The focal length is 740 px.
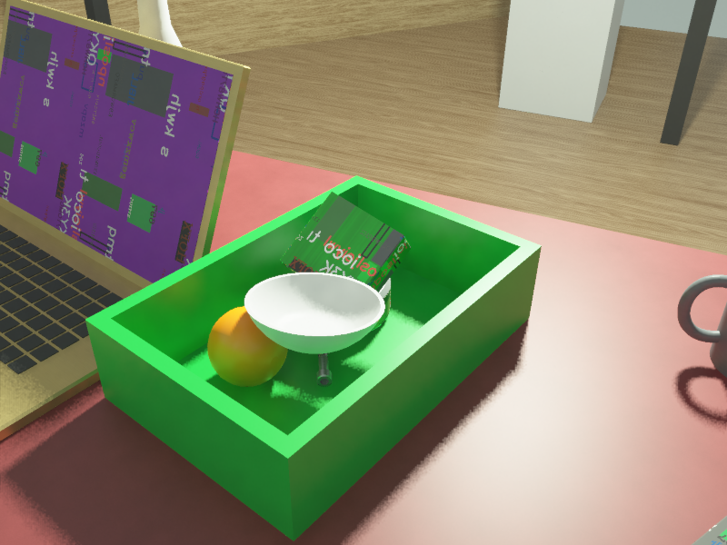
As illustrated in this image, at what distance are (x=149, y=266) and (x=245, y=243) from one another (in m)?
0.106

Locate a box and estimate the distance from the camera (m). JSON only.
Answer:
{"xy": [347, 244], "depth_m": 0.589}

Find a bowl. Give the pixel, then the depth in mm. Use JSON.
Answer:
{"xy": [313, 311], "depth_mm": 570}

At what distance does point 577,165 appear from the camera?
2844mm

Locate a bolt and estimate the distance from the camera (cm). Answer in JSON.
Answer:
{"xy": [323, 371], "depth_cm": 56.7}

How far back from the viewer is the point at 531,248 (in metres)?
0.607

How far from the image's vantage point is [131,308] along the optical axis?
53.5 centimetres

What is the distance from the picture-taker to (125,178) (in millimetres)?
667

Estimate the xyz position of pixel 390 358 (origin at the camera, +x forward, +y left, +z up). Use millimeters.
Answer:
(490, -18, -57)

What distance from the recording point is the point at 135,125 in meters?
0.655

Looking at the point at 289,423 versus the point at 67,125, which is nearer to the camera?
the point at 289,423

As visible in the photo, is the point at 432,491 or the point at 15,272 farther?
the point at 15,272

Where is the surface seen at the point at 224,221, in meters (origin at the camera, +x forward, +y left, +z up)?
(0.789, 0.149, 0.055)

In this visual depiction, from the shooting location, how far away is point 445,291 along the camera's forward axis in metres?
0.680

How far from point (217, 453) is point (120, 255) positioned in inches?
10.81

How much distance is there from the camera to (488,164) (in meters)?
2.843

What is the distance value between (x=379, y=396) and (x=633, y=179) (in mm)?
2520

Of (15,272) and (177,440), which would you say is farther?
(15,272)

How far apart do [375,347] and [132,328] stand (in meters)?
0.194

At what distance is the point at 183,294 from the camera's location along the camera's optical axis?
1.874 ft
